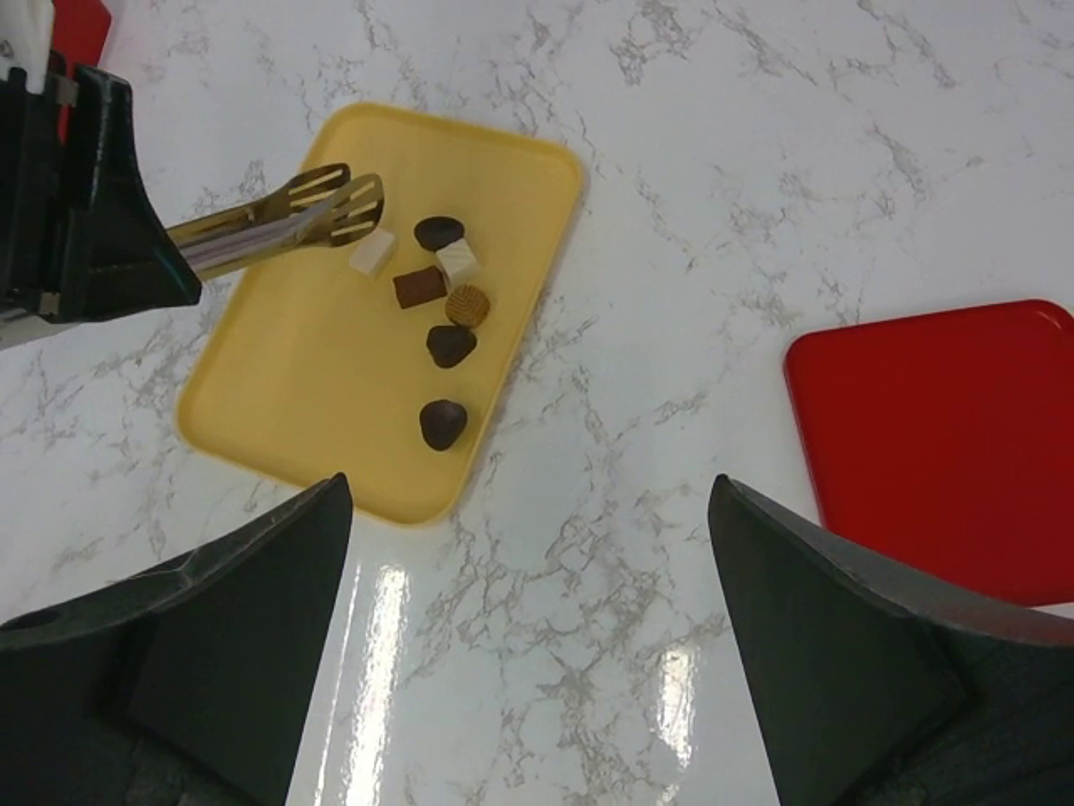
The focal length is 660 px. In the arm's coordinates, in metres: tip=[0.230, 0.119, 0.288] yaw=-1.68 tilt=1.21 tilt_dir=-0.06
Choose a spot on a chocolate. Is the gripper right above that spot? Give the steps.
Chocolate: pixel (423, 286)
Where the gripper would land: (586, 584)
Gap right in the picture ≈ -0.110 m
Gap up in the picture ≈ 0.207 m
Picture right, in the arm's axes = (cos(yaw), sin(yaw)) = (cos(-1.68), sin(-1.68)) = (-0.109, -0.994)
Picture up, in the arm's axes = (-sin(yaw), cos(yaw)) = (0.994, -0.109)
Move = gap right × picture right + gap up × picture up = -0.110 × (-0.109, -0.994) + 0.207 × (0.994, -0.109) = (0.218, 0.087) m
New position = tip + move = (0.230, 0.119) + (0.218, 0.087) = (0.448, 0.206) m
Length of the move = √(0.218² + 0.087²) = 0.235 m
Lined up (within 0.02 m)? 0.235 ≥ 0.02, so no
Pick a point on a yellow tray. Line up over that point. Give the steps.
Yellow tray: pixel (311, 385)
Where the gripper would land: (586, 584)
Gap right in the picture ≈ -0.192 m
Gap up in the picture ≈ 0.139 m
Picture right, in the arm's axes = (cos(yaw), sin(yaw)) = (cos(-1.68), sin(-1.68)) = (-0.109, -0.994)
Picture up, in the arm's axes = (-sin(yaw), cos(yaw)) = (0.994, -0.109)
Move = gap right × picture right + gap up × picture up = -0.192 × (-0.109, -0.994) + 0.139 × (0.994, -0.109) = (0.159, 0.176) m
New position = tip + move = (0.230, 0.119) + (0.159, 0.176) = (0.389, 0.295) m
Length of the move = √(0.159² + 0.176²) = 0.237 m
Lined up already (within 0.02 m)? 0.237 ≥ 0.02, so no
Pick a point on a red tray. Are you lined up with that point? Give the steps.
Red tray: pixel (937, 415)
Where the gripper would land: (586, 584)
Gap right in the picture ≈ 0.225 m
Gap up in the picture ≈ 0.098 m
Picture right, in the arm's axes = (cos(yaw), sin(yaw)) = (cos(-1.68), sin(-1.68)) = (-0.109, -0.994)
Picture up, in the arm's axes = (-sin(yaw), cos(yaw)) = (0.994, -0.109)
Move = gap right × picture right + gap up × picture up = 0.225 × (-0.109, -0.994) + 0.098 × (0.994, -0.109) = (0.073, -0.234) m
New position = tip + move = (0.230, 0.119) + (0.073, -0.234) = (0.303, -0.115) m
Length of the move = √(0.073² + (-0.234)²) = 0.245 m
Lined up (within 0.02 m)? 0.245 ≥ 0.02, so no
